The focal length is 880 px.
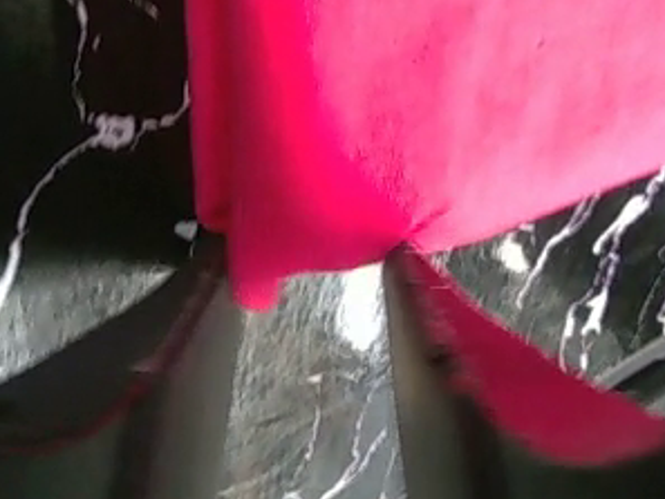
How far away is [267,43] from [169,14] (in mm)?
15

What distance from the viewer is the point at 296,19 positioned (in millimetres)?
114

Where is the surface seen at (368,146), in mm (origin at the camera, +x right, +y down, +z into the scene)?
(5, -16, 132)

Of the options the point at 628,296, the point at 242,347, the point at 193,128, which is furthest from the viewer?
the point at 628,296

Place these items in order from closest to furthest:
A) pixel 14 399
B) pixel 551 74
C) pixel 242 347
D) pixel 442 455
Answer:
pixel 14 399
pixel 442 455
pixel 551 74
pixel 242 347

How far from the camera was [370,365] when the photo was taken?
207mm

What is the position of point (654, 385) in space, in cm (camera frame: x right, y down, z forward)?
(13.0, 5.4, 36.2)

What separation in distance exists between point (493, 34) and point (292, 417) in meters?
0.10

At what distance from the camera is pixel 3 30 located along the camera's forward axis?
10.4cm

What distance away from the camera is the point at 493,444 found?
0.08m

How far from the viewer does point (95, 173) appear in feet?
0.41

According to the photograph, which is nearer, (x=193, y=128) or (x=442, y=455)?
(x=442, y=455)

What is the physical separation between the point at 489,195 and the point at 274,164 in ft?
0.15

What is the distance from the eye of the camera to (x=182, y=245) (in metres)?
0.14

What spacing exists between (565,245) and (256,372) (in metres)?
0.10

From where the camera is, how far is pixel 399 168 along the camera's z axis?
137 mm

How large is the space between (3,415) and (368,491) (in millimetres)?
182

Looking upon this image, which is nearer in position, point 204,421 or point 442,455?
point 442,455

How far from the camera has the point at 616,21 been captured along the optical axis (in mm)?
150

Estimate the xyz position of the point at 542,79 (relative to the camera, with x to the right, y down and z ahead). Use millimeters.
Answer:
(36, -29, 148)

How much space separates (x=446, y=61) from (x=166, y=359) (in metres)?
0.07

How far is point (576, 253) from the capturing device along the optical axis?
0.794ft

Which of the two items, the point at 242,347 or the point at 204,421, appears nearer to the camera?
the point at 204,421
